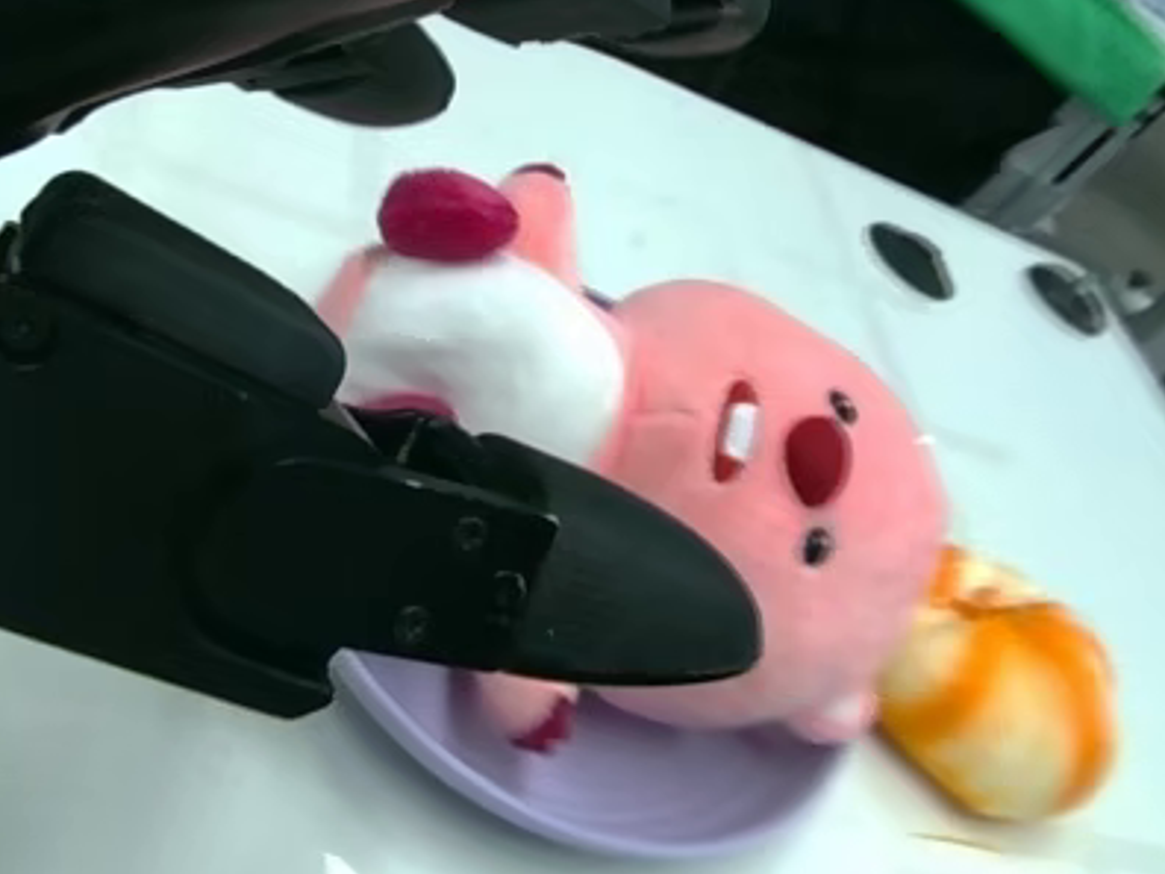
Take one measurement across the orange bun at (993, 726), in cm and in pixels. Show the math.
Physical span ≈ 8.1 cm
Edge pixels: (955, 804), (1056, 602)
Span in pixels = √((1056 - 955)² + (804 - 602)²) = 226 px
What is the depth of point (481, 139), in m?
0.513
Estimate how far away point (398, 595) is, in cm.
10.7
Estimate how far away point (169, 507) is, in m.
0.094
